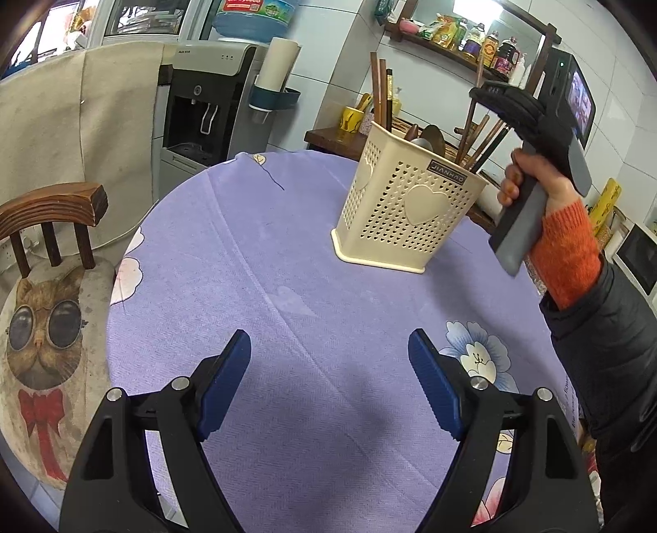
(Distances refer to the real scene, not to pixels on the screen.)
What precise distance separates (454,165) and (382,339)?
18.9cm

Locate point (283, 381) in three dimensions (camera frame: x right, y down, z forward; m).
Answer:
(-0.033, 0.086, 0.170)

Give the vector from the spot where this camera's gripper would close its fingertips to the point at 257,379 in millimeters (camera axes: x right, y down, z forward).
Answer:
(-51, 48, 34)

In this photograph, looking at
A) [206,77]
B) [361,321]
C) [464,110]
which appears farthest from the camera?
[464,110]

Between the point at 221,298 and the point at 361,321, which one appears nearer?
the point at 221,298

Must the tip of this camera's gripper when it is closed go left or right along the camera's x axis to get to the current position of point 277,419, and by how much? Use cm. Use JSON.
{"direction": "left", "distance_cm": 3.4}

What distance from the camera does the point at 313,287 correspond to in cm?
25.0

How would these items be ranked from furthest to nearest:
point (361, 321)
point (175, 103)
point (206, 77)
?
1. point (175, 103)
2. point (206, 77)
3. point (361, 321)

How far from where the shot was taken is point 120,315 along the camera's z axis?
0.15m

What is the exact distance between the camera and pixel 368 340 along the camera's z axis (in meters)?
0.22

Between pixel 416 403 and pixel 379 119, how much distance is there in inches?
11.17

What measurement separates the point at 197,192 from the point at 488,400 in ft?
1.18

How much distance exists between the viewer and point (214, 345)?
171mm

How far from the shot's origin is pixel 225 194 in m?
0.32

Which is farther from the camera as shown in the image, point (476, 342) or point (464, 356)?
point (476, 342)

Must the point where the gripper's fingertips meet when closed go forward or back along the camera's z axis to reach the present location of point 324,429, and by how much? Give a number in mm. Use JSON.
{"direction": "forward", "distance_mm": 20}

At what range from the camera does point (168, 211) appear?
25.8 cm

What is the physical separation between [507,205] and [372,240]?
15.4 cm

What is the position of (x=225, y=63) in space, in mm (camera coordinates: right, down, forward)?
(-283, -557, 487)

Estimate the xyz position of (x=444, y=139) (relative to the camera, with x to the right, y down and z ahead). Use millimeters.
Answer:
(550, -593, 992)

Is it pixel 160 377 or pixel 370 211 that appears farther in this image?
pixel 370 211

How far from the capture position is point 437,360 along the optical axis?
8.8 cm

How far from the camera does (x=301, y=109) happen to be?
2.563ft

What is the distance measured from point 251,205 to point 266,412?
25.5cm

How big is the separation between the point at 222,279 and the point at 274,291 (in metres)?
0.05

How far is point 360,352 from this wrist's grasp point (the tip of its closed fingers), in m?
0.10

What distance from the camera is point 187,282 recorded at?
0.661ft
